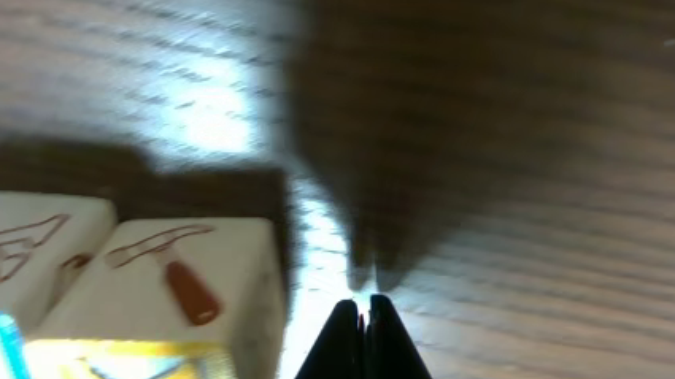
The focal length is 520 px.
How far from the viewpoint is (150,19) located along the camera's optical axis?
0.259 feet

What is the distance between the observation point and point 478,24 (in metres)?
0.075

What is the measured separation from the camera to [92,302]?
8.3 centimetres

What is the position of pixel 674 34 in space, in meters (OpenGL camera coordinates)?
(0.050, 0.023, -0.073)

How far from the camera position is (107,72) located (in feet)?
0.275

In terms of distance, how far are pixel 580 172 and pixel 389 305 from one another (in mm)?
40

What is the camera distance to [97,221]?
0.306 ft

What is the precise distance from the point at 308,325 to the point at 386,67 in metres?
0.057

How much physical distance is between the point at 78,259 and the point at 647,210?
0.098 metres

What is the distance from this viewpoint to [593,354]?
0.107 meters

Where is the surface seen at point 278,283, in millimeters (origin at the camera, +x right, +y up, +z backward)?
(-11, -18, -102)

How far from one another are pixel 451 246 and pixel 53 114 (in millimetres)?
74

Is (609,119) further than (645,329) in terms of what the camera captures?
No

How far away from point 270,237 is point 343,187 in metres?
0.017

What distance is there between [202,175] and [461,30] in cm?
5.0

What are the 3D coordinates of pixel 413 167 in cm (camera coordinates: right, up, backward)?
(1.3, 0.4, -8.8)

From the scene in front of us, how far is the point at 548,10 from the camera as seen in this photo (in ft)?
0.239

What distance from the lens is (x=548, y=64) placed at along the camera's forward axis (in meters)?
0.077

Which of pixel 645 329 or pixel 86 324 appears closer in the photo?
pixel 86 324

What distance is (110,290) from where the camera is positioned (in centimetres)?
8.5
